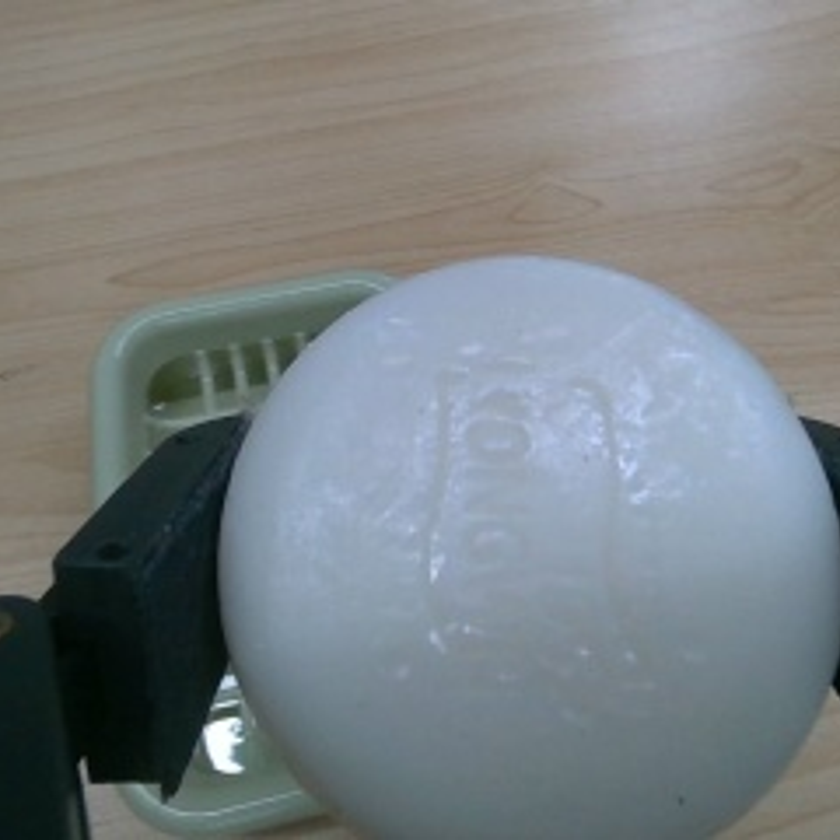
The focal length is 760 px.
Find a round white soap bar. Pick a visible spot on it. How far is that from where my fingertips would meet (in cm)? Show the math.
Where the fingertips would meet: pixel (492, 470), depth ≈ 11.4 cm
Round white soap bar: pixel (533, 565), depth ≈ 6.8 cm
Forward = object depth - fingertip depth = 6.8 - 11.4 = -4.6 cm
Right of the fingertips ≈ 0.0 cm
Down from the fingertips ≈ 0.5 cm
Straight-line distance = √(forward² + right² + down²) = √((-4.6)² + 0.0² + 0.5²) = 4.6 cm
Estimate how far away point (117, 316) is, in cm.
22.4
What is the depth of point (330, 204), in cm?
24.3
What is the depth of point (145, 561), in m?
0.07
